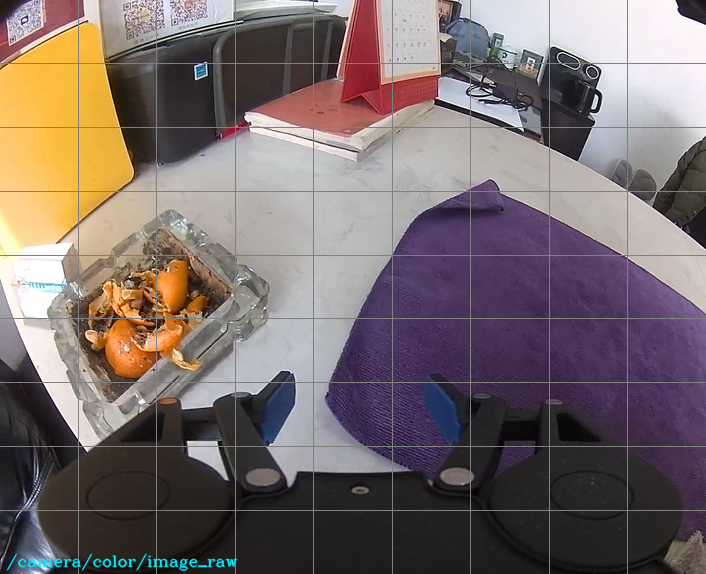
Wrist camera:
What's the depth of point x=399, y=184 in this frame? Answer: 13.4 in
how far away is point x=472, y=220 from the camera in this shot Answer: 12.0 in
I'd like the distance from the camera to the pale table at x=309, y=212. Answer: 11.8 in
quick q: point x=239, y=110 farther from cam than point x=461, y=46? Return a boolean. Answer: False
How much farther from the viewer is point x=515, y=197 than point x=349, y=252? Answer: 3.3 in
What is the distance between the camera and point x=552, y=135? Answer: 51.6 in
